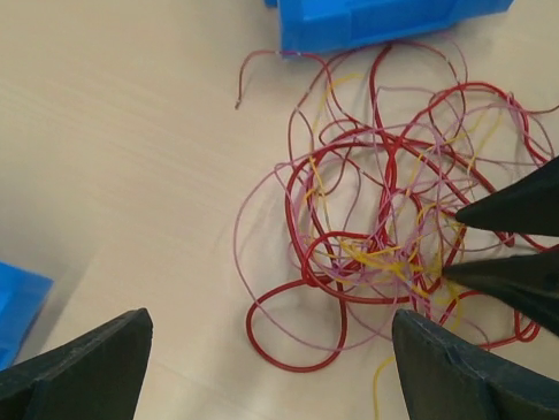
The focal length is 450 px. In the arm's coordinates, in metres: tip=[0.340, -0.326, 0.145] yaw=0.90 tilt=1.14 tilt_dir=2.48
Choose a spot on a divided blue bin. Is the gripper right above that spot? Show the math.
Divided blue bin: pixel (322, 17)
Where the gripper would land: (286, 347)
Gap right in the picture ≈ 0.024 m
Gap up in the picture ≈ 0.185 m
Picture right, in the arm's axes = (cos(yaw), sin(yaw)) = (cos(0.90), sin(0.90)) = (0.622, 0.783)
Picture up, in the arm's axes = (-sin(yaw), cos(yaw)) = (-0.783, 0.622)
Move = gap right × picture right + gap up × picture up = 0.024 × (0.622, 0.783) + 0.185 × (-0.783, 0.622) = (-0.130, 0.134) m
Target = tip + move = (0.340, -0.326) + (-0.130, 0.134) = (0.210, -0.192) m
Distance to move = √((-0.130)² + 0.134²) = 0.187 m
Lined up (within 0.02 m)? 0.187 ≥ 0.02, so no
